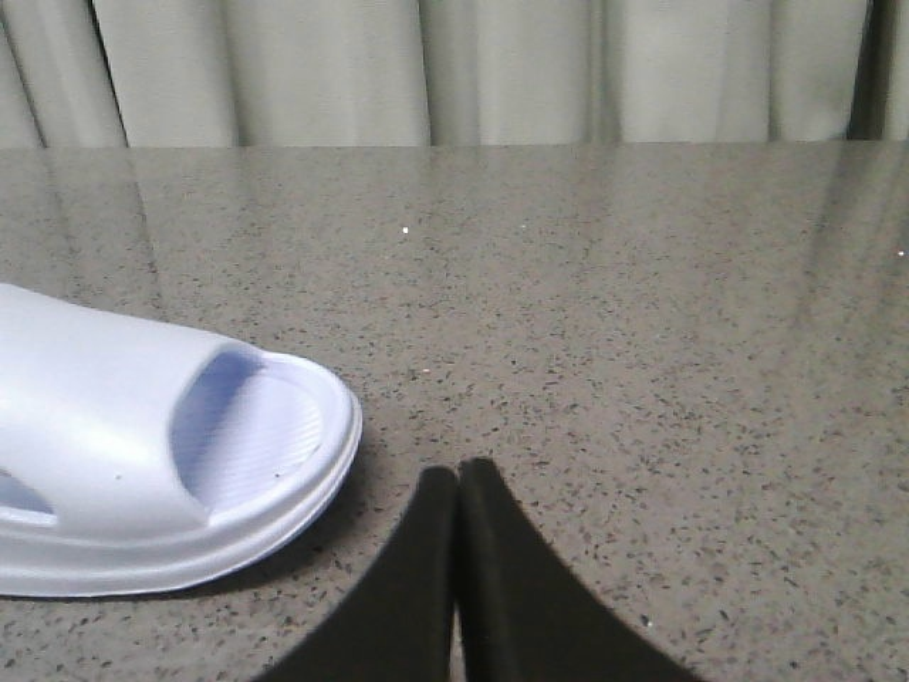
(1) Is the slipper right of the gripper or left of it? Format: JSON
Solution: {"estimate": "left"}
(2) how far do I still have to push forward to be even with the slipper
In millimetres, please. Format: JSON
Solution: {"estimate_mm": 62}
